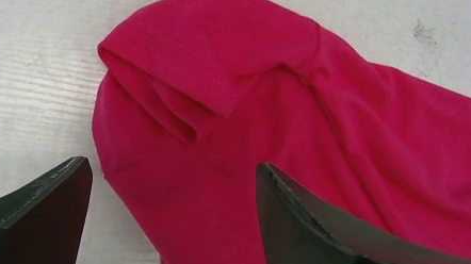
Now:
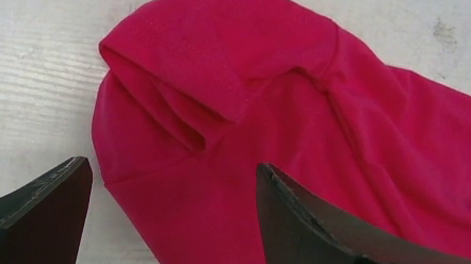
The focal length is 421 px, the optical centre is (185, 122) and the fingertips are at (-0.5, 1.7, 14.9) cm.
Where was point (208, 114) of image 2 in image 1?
[200, 108]
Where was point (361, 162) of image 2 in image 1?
[346, 152]
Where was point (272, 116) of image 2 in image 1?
[260, 110]
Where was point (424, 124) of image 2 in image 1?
[408, 117]
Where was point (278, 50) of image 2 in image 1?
[263, 49]
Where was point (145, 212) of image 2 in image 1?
[143, 204]
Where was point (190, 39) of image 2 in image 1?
[181, 40]
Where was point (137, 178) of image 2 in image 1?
[135, 169]
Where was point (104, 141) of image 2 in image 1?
[104, 135]
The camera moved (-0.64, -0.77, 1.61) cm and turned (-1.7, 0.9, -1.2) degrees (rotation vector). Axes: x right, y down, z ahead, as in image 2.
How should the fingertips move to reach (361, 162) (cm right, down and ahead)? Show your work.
Same point in image 1: (346, 152)
Lens distortion: small
With the camera's turn undone = (346, 152) rotated by (1.7, -0.9, 1.2) degrees = (338, 143)
Disparity in x = 338 - 361 = -23 px
Pixels from centre = 338 - 185 = 153 px
Depth = (focal length × move right - pixels from centre × move ahead) / disparity = (421 × (-0.64) - 153 × 1.61) / (-23) = (-269.44 - 246.33) / (-23) = -515.77 / (-23) = 22.4 cm
Right of the camera = (x - centre x) × depth / focal length = (361 - 185) × 22.4 / 421 = 9.4 cm
Down from the camera = (y - centre y) × depth / focal length = (162 - 122) × 22.4 / 421 = 2.1 cm
Offset = (right, down, depth) - fingertips = (9.4, 2.1, 22.4) - (-0.5, 1.7, 14.9) = (9.9, 0.4, 7.5) cm
Is that point where the fingertips would close? no
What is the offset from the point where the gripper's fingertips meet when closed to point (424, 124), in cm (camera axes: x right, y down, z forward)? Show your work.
Same point in image 1: (408, 117)
Lens distortion: small
With the camera's turn undone = (408, 117) rotated by (1.7, -0.9, 1.2) degrees = (400, 109)
Disparity in x = 400 - 424 = -24 px
Pixels from centre = 400 - 185 = 215 px
Depth = (focal length × move right - pixels from centre × move ahead) / disparity = (421 × (-0.64) - 215 × 1.61) / (-24) = (-269.44 - 346.15) / (-24) = -615.59 / (-24) = 25.6 cm
Right of the camera ≈ 14.7 cm
Down from the camera ≈ 0.1 cm
Offset = (right, down, depth) - fingertips = (14.7, 0.1, 25.6) - (-0.5, 1.7, 14.9) = (15.2, -1.6, 10.7) cm
Is that point where the fingertips would close? no
